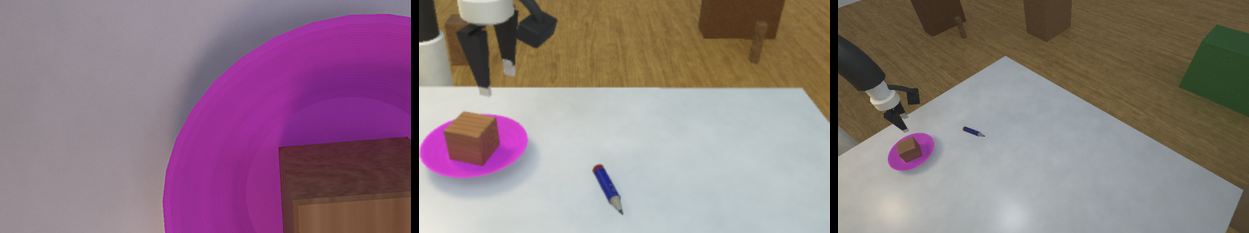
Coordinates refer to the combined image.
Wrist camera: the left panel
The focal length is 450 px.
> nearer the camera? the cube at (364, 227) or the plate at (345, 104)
the cube
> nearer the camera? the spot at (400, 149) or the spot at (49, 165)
the spot at (400, 149)
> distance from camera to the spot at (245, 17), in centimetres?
17 centimeters
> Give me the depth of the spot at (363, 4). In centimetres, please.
17 centimeters
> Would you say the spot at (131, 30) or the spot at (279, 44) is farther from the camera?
the spot at (131, 30)
